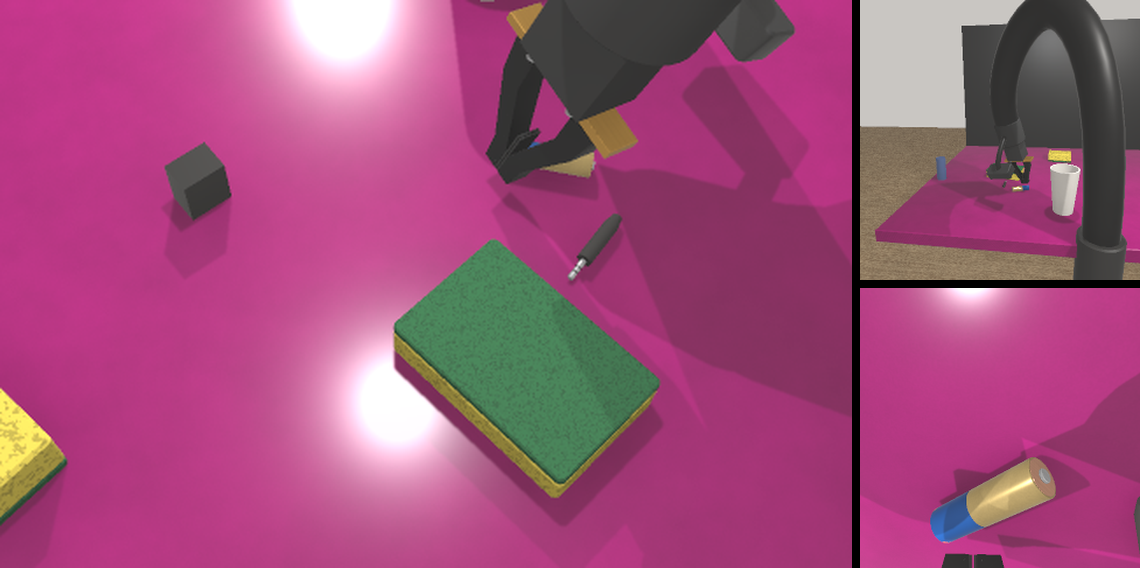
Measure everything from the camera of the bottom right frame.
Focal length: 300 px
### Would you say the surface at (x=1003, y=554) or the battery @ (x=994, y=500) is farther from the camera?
surface at (x=1003, y=554)

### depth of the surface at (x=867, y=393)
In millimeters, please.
97

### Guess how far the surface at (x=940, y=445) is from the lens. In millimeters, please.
107

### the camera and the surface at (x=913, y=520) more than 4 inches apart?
yes

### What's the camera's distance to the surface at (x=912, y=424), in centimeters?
10.3

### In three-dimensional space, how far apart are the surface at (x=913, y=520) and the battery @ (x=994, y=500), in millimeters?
56

